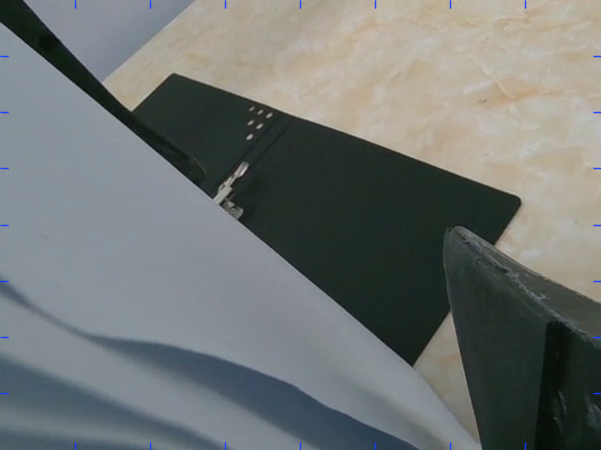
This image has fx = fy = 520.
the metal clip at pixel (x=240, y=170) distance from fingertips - 334mm
